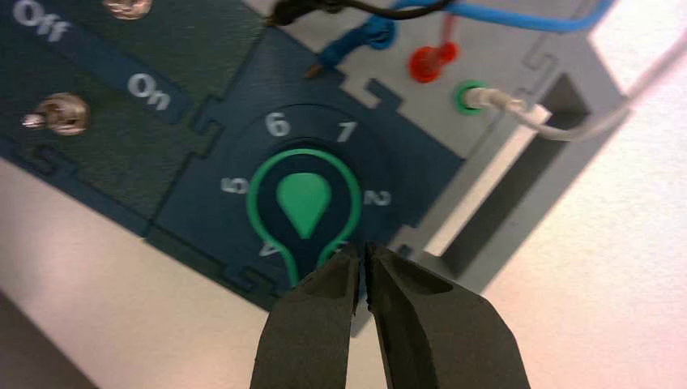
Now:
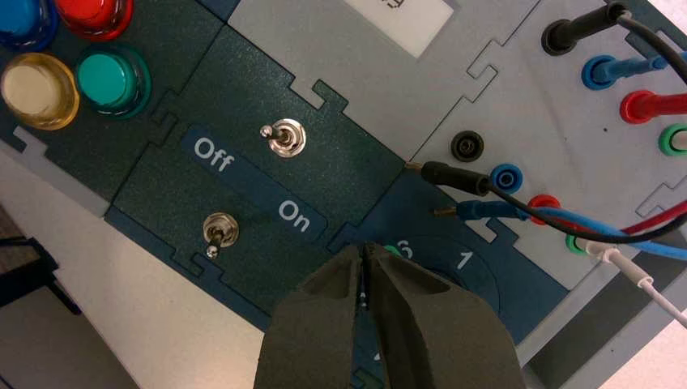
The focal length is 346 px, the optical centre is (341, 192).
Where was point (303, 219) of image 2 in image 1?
[159, 95]
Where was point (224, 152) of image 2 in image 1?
[56, 18]
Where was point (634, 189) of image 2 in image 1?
[522, 36]
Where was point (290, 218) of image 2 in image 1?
[144, 94]
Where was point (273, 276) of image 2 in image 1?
[135, 166]
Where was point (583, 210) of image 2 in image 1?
[470, 64]
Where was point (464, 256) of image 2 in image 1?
[345, 127]
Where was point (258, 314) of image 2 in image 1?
[126, 213]
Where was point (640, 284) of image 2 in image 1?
[509, 111]
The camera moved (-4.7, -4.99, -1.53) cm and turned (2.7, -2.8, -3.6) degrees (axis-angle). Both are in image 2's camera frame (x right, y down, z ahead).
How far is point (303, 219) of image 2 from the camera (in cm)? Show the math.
Match in image 1: (159, 95)
Lens distortion: small
Without the rotation = (159, 95) rotated by (-2.7, 2.8, 3.6) degrees = (188, 104)
Disparity in x = 188 - 303 = -115 px
Pixels from centre = 188 - 341 = -153 px
Depth = (focal length · move right - pixels from centre · move ahead) / disparity = (346 · (-4.7) - (-153) · (-1.53)) / (-115) = (-1626.2 - 234.09) / (-115) = -1860.29 / (-115) = 16.2 cm
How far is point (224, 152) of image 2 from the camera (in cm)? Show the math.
Match in image 1: (56, 18)
Lens distortion: small
Without the rotation = (56, 18) rotated by (-2.7, 2.8, 3.6) degrees = (99, 28)
Disparity in x = 99 - 224 = -125 px
Pixels from centre = 99 - 341 = -242 px
Depth = (focal length · move right - pixels from centre · move ahead) / disparity = (346 · (-4.7) - (-242) · (-1.53)) / (-125) = (-1626.2 - 370.26) / (-125) = -1996.46 / (-125) = 16.0 cm
